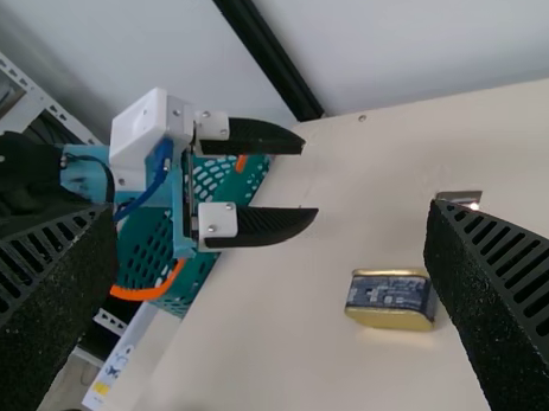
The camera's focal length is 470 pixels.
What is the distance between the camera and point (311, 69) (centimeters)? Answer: Approximately 88.6 cm
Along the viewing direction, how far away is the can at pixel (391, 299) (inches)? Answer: Approximately 18.9 in
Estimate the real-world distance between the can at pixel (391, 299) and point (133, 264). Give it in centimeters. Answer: Approximately 63.3 cm
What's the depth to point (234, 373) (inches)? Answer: Approximately 24.4 in
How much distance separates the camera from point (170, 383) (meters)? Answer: Approximately 0.682 m
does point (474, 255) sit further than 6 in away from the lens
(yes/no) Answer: No
